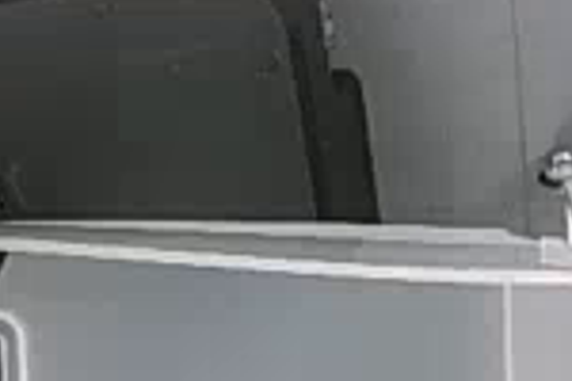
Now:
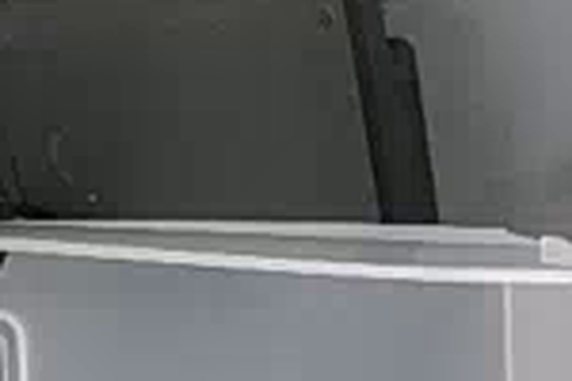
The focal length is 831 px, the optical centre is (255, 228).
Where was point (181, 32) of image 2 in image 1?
[135, 70]
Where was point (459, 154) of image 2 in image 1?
[402, 180]
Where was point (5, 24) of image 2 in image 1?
out of view
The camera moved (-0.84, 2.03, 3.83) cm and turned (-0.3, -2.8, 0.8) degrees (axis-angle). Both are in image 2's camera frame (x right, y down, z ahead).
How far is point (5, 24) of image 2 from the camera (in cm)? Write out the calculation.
Same point in image 1: out of view, so can't triangulate
Depth ≈ 65.7 cm
